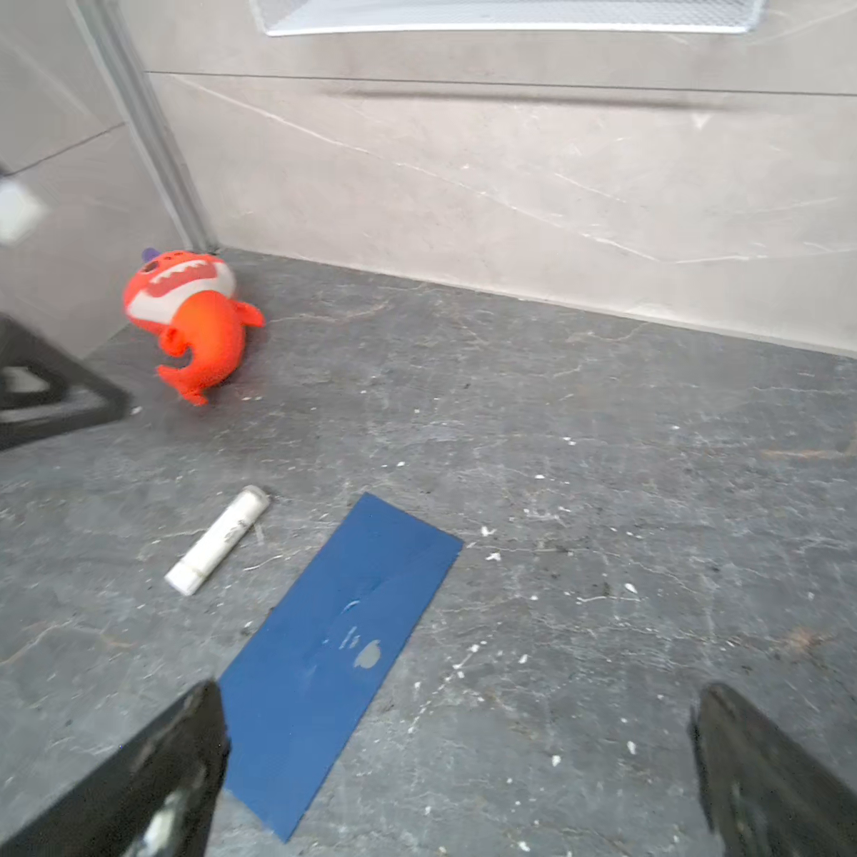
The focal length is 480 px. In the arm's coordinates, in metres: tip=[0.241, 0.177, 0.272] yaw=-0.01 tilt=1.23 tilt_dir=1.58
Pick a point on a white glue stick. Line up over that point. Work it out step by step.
White glue stick: at (249, 504)
Going straight down, the gripper lands at: (488, 846)
Gap right in the image ≈ -0.210 m
Gap up in the image ≈ 0.232 m
Image right, in the arm's axes = (cos(yaw), sin(yaw)) = (cos(-0.01), sin(-0.01)) = (1.000, -0.010)
Image up, in the arm's axes = (-sin(yaw), cos(yaw)) = (0.010, 1.000)
Move = gap right * image right + gap up * image up = -0.210 * (1.000, -0.010) + 0.232 * (0.010, 1.000) = (-0.208, 0.234) m
Target = tip + move = (0.241, 0.177) + (-0.208, 0.234) = (0.033, 0.411) m
Length of the move = sqrt((-0.208)^2 + 0.234^2) = 0.313 m
Already lined up (within 0.02 m)? 0.313 >= 0.02, so no
